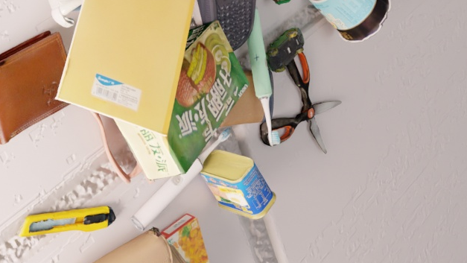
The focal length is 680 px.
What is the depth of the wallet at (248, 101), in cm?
110.4
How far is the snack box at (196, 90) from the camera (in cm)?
93.6
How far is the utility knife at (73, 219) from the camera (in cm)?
91.7
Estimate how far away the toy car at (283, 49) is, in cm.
115.0
